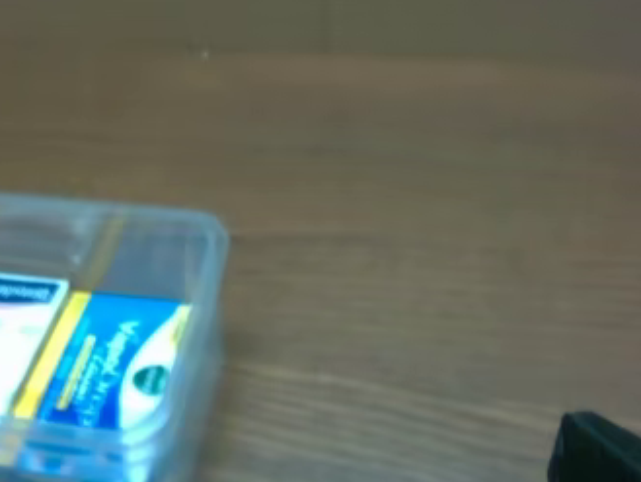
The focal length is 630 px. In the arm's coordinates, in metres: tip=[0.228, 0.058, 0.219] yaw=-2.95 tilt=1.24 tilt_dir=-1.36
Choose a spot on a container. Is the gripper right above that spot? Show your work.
Container: at (127, 248)
Spot straight below the gripper: below the image
Error right in the image ≈ -0.079 m
Error up in the image ≈ 0.204 m
Image right, in the arm's axes = (cos(yaw), sin(yaw)) = (cos(-2.95), sin(-2.95)) = (-0.982, -0.190)
Image up, in the arm's axes = (-sin(yaw), cos(yaw)) = (0.190, -0.982)
Move = error right * image right + error up * image up = -0.079 * (-0.982, -0.190) + 0.204 * (0.190, -0.982) = (0.116, -0.185) m
Target = tip + move = (0.228, 0.058) + (0.116, -0.185) = (0.344, -0.127) m
Distance to move = sqrt(0.116^2 + (-0.185)^2) = 0.218 m
Lined up (within 0.02 m)? 0.218 >= 0.02, so no
